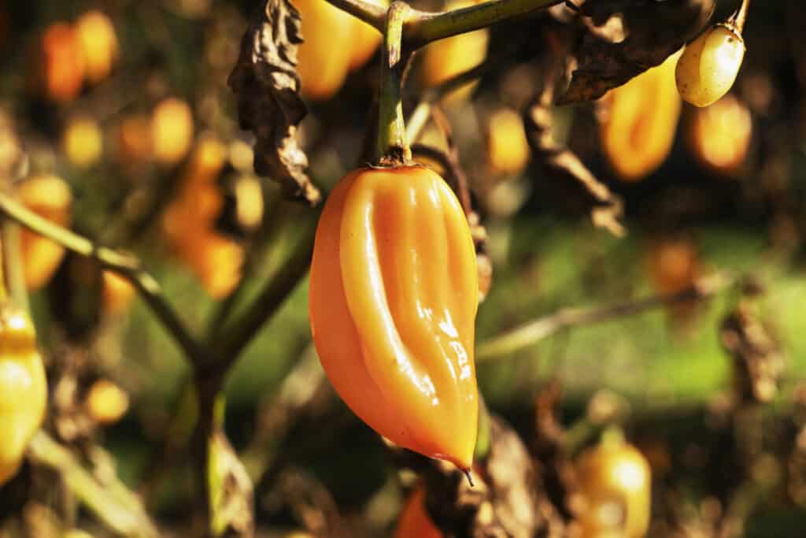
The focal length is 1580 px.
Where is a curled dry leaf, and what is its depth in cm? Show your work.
Position in the image: (571, 167)
Endpoints: (529, 109), (622, 235)
Apparent size = sqrt((622 - 529)^2 + (235 - 109)^2) = 157 px
Actual size: about 3.1 cm
Distance from the camera = focal length * actual size / apparent size = 1580 * 3.1 / 157 = 31.2 cm
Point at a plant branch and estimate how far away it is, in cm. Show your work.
Position in the image: (597, 317)
Endpoints: (478, 348), (732, 278)
Apparent size = sqrt((732 - 478)^2 + (348 - 278)^2) = 263 px
Actual size: about 6.4 cm
Distance from the camera = focal length * actual size / apparent size = 1580 * 6.4 / 263 = 38.4 cm
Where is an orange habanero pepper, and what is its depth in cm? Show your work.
Position in the image: (398, 309)
Endpoints: (374, 168), (425, 454)
Apparent size = sqrt((425 - 374)^2 + (454 - 168)^2) = 291 px
Actual size: about 4.7 cm
Distance from the camera = focal length * actual size / apparent size = 1580 * 4.7 / 291 = 25.5 cm
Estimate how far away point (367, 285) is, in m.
0.255
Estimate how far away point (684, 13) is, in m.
0.250
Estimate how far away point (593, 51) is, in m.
0.259
